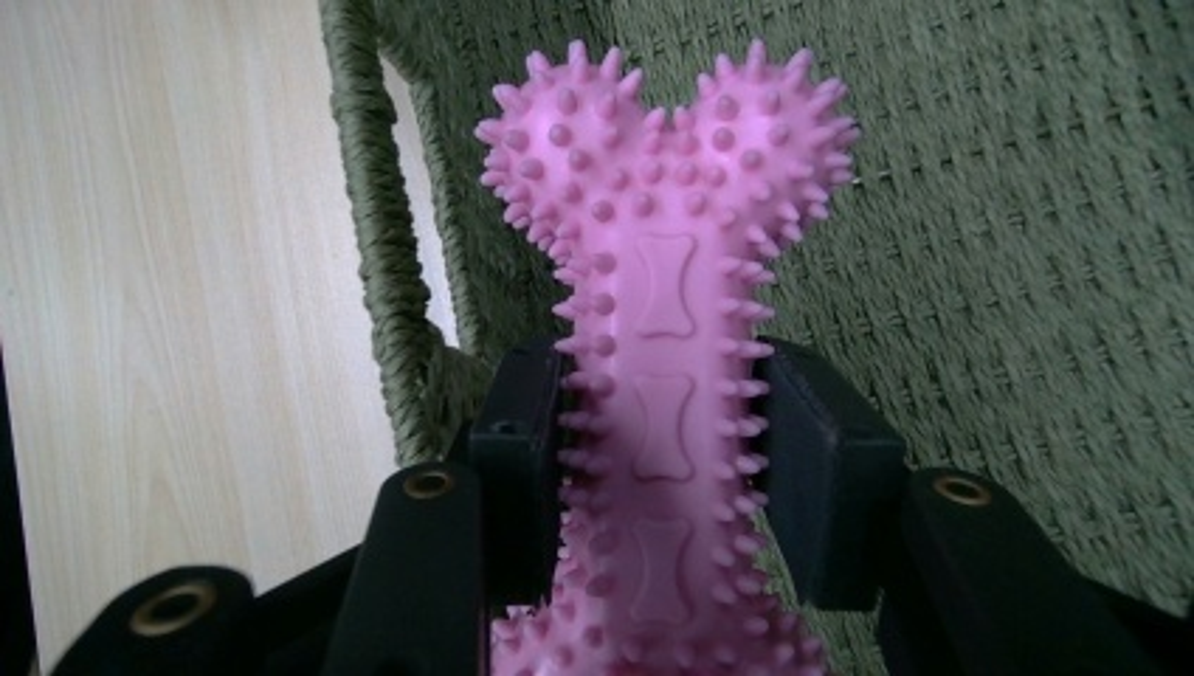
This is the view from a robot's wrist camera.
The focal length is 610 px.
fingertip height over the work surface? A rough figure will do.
12cm

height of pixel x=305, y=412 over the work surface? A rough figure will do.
0cm

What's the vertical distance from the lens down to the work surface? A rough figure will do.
23cm

